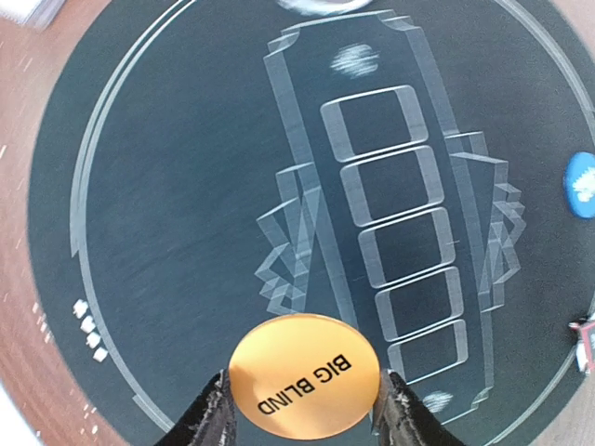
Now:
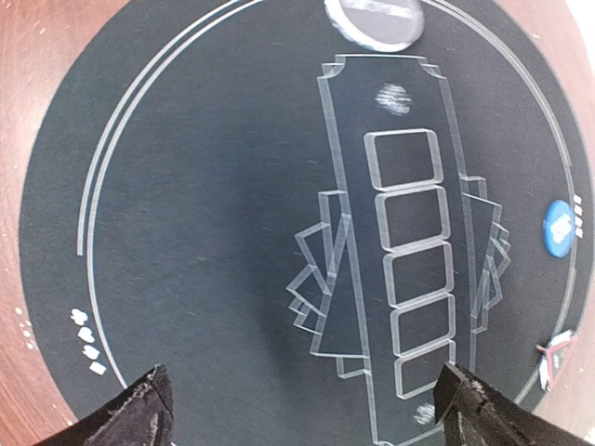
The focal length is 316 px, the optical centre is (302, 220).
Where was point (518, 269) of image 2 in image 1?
[537, 235]
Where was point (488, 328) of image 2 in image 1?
[505, 304]
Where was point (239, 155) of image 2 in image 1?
[197, 144]
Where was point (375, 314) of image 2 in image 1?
[357, 295]
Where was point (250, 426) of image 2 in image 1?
hidden
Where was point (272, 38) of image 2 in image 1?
[219, 26]
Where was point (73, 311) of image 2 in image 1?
[74, 305]
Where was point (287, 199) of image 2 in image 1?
[247, 180]
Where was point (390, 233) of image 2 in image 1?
[369, 203]
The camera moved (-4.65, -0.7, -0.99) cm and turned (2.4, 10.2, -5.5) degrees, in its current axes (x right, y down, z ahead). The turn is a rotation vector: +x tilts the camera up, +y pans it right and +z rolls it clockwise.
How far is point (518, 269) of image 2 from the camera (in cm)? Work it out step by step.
In image 1: (537, 235)
Lens distortion: too large to triangulate
Depth: about 20.5 cm
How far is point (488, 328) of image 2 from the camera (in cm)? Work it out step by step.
In image 1: (505, 304)
Lens distortion: too large to triangulate
Depth: about 20.1 cm
